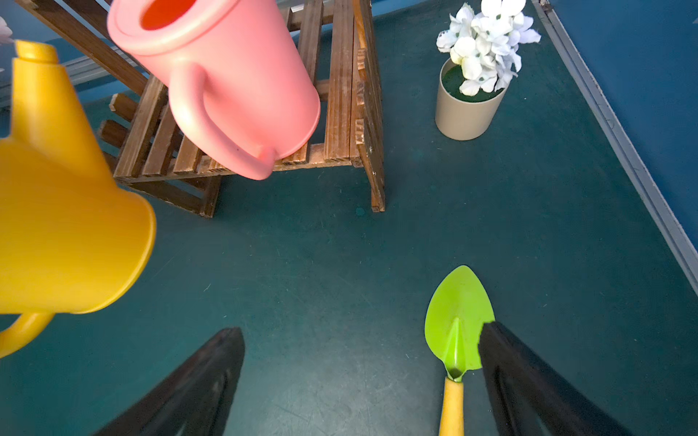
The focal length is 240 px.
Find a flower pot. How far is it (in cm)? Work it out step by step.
Location: (464, 118)
Edge pixels: (437, 92), (491, 119)
Size in pixels = sqrt((491 - 437)^2 + (119 - 92)^2) = 60 px
Real size: about 8.0 cm
Distance = focal length * real size / size in pixels = 240 * 8.0 / 60 = 32.0 cm
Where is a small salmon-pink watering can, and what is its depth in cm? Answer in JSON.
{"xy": [219, 50], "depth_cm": 13.8}
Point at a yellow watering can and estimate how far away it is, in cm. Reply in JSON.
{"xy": [78, 227], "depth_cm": 15.5}
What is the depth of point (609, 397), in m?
0.246
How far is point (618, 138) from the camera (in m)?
0.334
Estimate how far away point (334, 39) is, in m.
0.284
